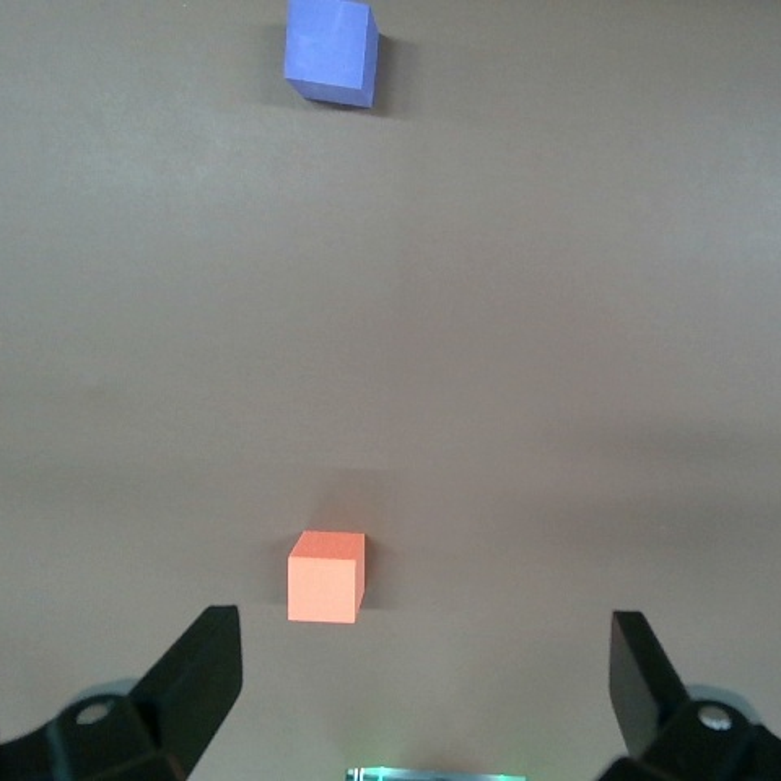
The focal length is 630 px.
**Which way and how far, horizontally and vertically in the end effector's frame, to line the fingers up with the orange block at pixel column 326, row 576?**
Left by 11.7 centimeters, down by 15.0 centimeters

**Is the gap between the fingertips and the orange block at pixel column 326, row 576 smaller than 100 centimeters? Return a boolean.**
True

